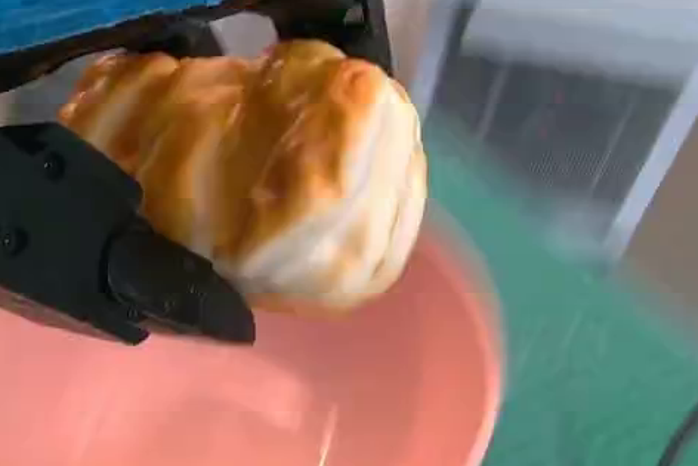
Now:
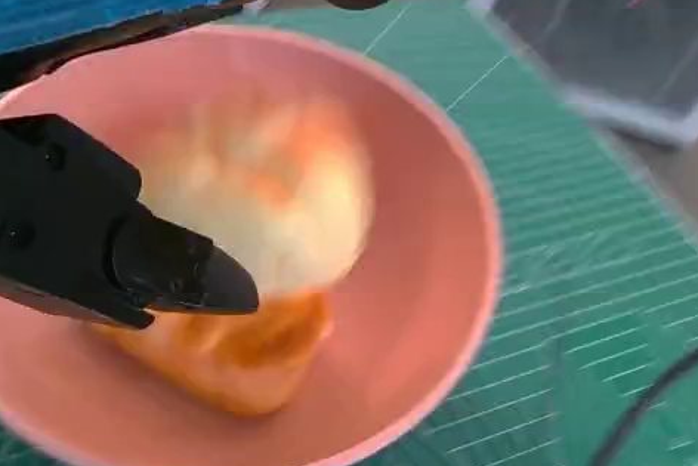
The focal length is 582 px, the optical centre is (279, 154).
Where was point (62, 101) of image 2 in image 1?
hidden
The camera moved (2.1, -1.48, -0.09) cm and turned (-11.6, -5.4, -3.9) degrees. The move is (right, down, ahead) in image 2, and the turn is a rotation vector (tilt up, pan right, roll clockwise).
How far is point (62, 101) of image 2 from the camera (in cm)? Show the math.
In image 1: hidden, so can't triangulate
Depth ≈ 24.9 cm
